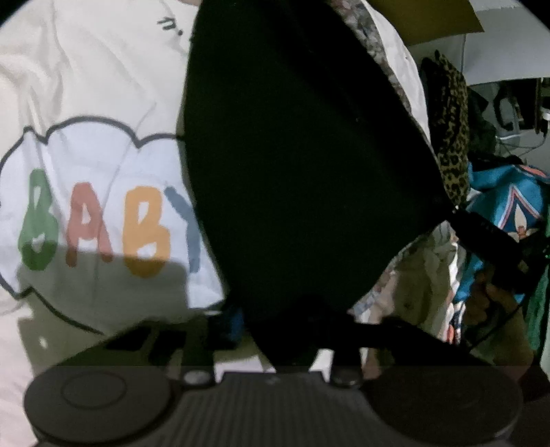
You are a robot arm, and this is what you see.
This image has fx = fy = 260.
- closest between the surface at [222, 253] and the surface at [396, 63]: surface at [222, 253]
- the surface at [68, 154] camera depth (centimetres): 10
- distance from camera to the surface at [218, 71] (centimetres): 14
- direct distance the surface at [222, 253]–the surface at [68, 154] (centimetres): 11
